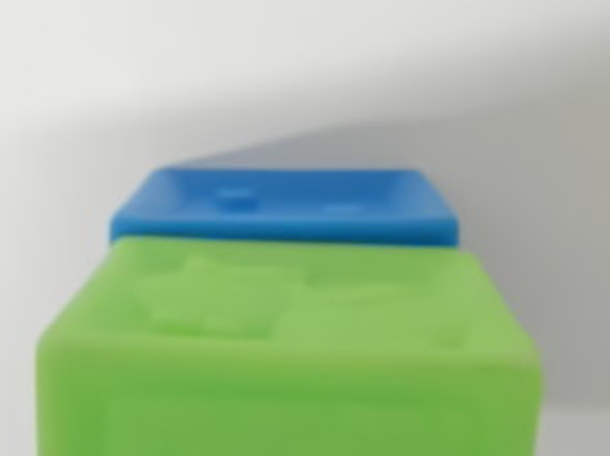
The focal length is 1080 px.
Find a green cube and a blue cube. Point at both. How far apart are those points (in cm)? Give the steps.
Green cube: pixel (286, 431), depth ≈ 11.5 cm
Blue cube: pixel (323, 207), depth ≈ 17.8 cm
Offset across the image ≈ 3.1 cm
Depth offset = 17.8 - 11.5 = 6.3 cm
Straight-line distance = sqrt(offset across the image^2 + depth offset^2) = sqrt(3.1^2 + 6.3^2) = 7.0 cm
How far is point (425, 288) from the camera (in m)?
0.14
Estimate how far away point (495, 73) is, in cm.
20.2
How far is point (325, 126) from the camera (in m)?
0.20
